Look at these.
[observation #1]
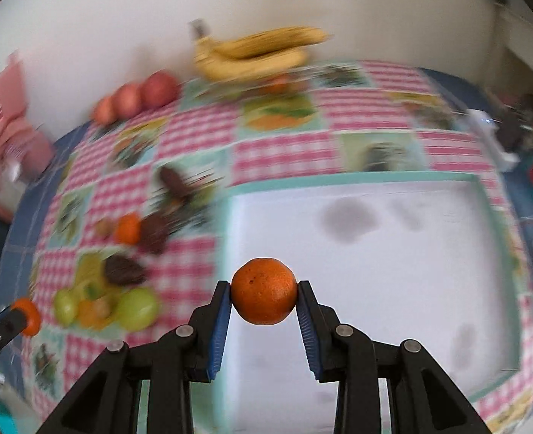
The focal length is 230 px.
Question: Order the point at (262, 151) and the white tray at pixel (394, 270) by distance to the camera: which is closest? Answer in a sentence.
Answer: Of the point at (262, 151) and the white tray at pixel (394, 270), nearest the camera position is the white tray at pixel (394, 270).

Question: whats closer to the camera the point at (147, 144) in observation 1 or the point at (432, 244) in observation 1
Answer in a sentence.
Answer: The point at (147, 144) in observation 1 and the point at (432, 244) in observation 1 differ in depth, and the closer of them is the point at (432, 244) in observation 1.

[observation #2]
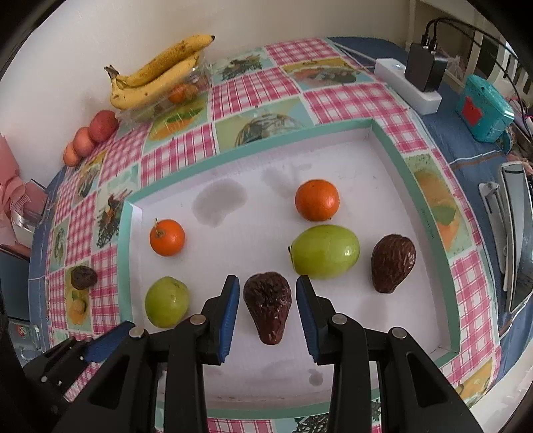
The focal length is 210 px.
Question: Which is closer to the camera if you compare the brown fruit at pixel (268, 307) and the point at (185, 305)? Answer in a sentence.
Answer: For the brown fruit at pixel (268, 307) versus the point at (185, 305), closer to the camera is the brown fruit at pixel (268, 307).

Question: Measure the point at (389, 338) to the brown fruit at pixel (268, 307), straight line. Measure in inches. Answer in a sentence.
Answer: The distance from the point at (389, 338) to the brown fruit at pixel (268, 307) is 3 inches.

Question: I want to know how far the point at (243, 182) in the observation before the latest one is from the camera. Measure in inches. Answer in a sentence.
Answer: The z-distance from the camera to the point at (243, 182) in the observation before the latest one is 10 inches.

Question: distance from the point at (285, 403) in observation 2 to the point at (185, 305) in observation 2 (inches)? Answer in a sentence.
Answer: The distance from the point at (285, 403) in observation 2 to the point at (185, 305) in observation 2 is 5 inches.

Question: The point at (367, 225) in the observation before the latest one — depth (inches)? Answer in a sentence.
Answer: Judging by eye, the point at (367, 225) in the observation before the latest one is 8 inches from the camera.

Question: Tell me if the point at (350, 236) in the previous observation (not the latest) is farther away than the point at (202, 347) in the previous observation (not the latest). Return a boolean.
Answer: True

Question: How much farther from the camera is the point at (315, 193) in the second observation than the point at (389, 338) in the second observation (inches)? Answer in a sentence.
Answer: Seen from the camera, the point at (315, 193) in the second observation lies further off than the point at (389, 338) in the second observation by about 3 inches.

